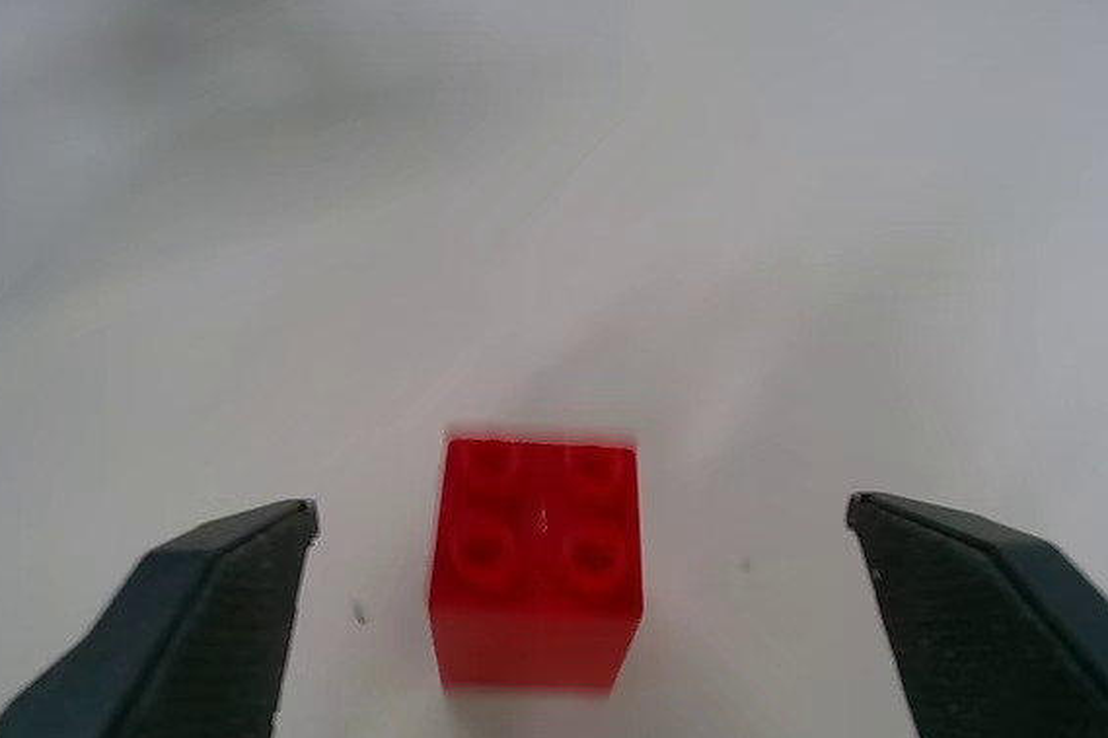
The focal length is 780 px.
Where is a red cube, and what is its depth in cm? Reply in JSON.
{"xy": [536, 557], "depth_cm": 11.9}
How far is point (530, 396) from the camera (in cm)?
18.5
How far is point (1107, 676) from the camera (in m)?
0.06
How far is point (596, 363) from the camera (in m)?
0.19
